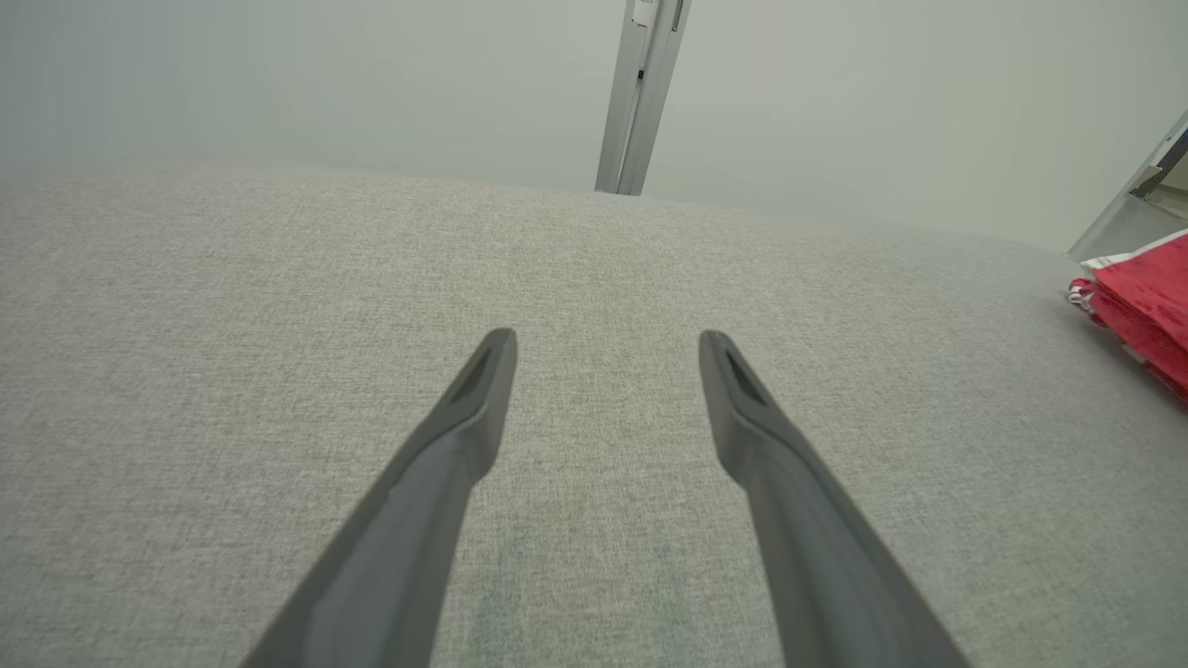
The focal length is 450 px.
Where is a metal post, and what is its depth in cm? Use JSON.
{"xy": [641, 94], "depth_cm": 62.0}
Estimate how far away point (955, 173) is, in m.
0.76
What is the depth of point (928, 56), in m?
0.63
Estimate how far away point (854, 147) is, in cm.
70.8
